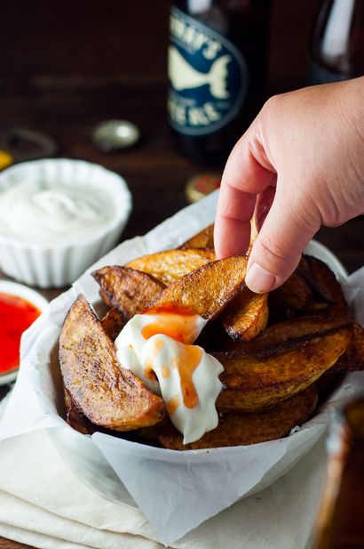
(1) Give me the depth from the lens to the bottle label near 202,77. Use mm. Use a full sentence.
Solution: The bottle label near 202,77 is at a depth of 778 mm.
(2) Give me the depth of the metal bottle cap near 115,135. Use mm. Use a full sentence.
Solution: The metal bottle cap near 115,135 is at a depth of 885 mm.
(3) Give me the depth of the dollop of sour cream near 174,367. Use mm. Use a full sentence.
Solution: The dollop of sour cream near 174,367 is at a depth of 495 mm.
